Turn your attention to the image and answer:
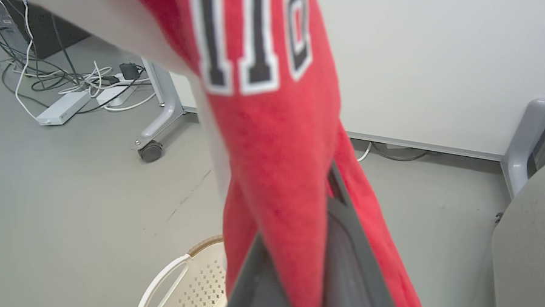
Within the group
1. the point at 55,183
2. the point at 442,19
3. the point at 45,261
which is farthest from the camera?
the point at 55,183

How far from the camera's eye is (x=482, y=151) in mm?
644

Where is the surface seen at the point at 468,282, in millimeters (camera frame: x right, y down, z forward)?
(370, 246, 515)

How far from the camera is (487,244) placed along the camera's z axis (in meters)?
0.56

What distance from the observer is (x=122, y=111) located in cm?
115.6

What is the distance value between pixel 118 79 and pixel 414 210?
1.23 meters

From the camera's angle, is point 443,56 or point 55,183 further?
point 55,183

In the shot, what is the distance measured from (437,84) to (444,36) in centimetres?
10.5

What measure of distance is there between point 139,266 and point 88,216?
9.13 inches

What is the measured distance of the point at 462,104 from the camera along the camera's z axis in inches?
23.30

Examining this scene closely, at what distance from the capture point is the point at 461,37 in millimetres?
512

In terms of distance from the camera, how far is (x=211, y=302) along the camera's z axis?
0.54m

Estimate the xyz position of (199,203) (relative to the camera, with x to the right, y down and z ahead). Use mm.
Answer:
(-178, 123, 767)

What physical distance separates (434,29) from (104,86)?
1.24 m

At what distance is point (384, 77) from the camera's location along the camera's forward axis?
63.1cm

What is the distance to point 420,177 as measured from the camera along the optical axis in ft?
2.36

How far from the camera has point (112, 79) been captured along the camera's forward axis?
4.194ft

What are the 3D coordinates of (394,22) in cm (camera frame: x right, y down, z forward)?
(24.0, -26.0, 54.8)

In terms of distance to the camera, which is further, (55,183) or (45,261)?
(55,183)

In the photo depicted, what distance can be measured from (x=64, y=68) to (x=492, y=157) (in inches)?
71.41

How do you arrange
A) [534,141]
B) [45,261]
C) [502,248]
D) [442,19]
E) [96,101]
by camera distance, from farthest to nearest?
[96,101]
[45,261]
[534,141]
[442,19]
[502,248]

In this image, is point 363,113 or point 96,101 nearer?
point 363,113

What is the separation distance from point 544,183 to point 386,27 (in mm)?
394
